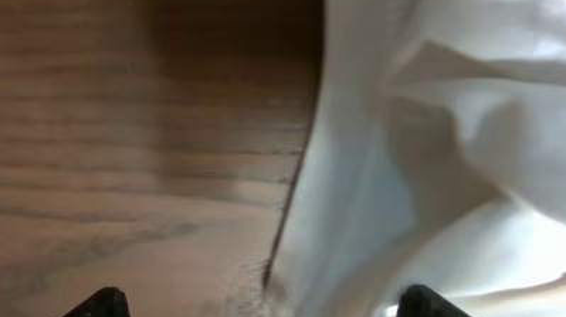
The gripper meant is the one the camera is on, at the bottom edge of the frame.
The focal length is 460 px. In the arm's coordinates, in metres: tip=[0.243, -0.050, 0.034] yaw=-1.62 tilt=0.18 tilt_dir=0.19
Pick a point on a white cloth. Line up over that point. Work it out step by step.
White cloth: pixel (511, 154)
Going straight down, the gripper lands at: (268, 214)
Gap right in the image ~ 0.068 m
Gap up in the image ~ 0.020 m
Image right, in the arm's axes = (cos(yaw), sin(yaw)) = (cos(-1.62), sin(-1.62)) = (-0.049, -0.999)
Image up, in the arm's axes = (-sin(yaw), cos(yaw)) = (0.999, -0.049)
Move = gap right * image right + gap up * image up = 0.068 * (-0.049, -0.999) + 0.020 * (0.999, -0.049) = (0.017, -0.069) m
New position = tip + move = (0.243, -0.050) + (0.017, -0.069) = (0.260, -0.119) m
Length of the move = sqrt(0.017**2 + (-0.069)**2) = 0.071 m
Lined up already (within 0.02 m)? 0.071 >= 0.02, so no
